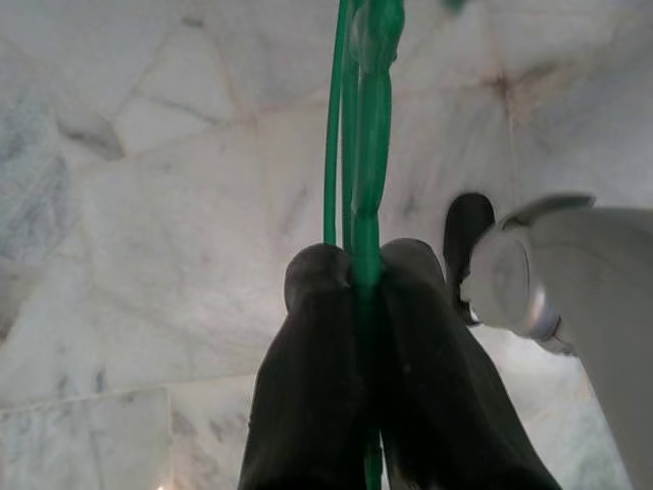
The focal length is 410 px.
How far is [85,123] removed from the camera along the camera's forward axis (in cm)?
64.1

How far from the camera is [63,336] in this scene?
0.69 m

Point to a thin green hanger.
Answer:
[359, 123]

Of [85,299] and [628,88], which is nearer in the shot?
[628,88]

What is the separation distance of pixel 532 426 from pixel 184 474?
0.58 metres

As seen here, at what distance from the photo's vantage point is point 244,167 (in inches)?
24.77

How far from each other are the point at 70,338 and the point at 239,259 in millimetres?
329

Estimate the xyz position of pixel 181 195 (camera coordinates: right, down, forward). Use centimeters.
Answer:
(-23.6, -8.2, 64.3)

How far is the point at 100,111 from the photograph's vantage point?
2.087 feet

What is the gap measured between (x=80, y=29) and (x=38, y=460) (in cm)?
73.6

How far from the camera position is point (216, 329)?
2.175ft

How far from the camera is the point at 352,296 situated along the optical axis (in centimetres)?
7.4

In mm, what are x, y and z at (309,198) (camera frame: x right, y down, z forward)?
(-31, -75, 625)

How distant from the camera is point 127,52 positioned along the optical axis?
0.62m

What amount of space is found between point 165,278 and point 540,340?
1.842ft

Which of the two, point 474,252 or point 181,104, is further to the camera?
point 181,104

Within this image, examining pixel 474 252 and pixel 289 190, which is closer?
pixel 474 252

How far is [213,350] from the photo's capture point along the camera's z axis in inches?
26.25
